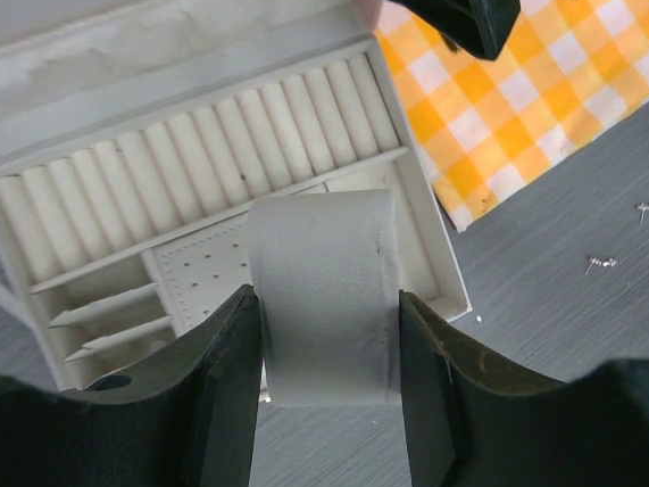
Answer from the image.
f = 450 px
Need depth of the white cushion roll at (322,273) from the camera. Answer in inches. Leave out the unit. 5.2
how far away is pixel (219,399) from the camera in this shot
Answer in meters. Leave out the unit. 0.087
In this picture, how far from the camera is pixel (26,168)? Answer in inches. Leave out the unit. 9.4
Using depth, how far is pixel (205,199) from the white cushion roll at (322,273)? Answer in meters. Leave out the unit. 0.142
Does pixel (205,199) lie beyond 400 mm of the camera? No.
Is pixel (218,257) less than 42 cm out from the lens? Yes.
